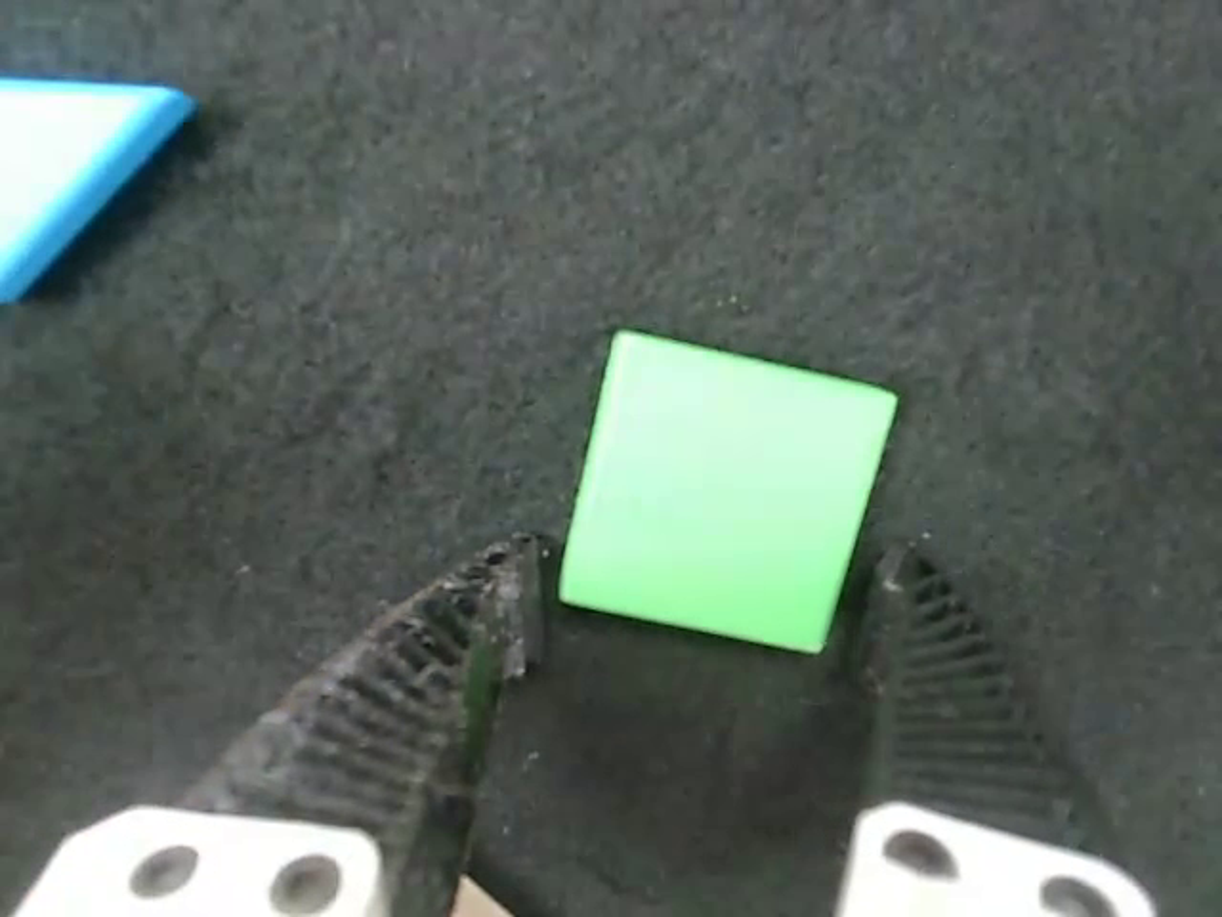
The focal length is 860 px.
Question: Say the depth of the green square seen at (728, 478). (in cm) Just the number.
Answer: 11.4

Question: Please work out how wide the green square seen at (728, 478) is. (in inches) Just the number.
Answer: 1.5

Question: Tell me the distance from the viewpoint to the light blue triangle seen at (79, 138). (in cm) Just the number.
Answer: 10.6

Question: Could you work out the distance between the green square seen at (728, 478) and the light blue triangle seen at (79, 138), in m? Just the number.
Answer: 0.091

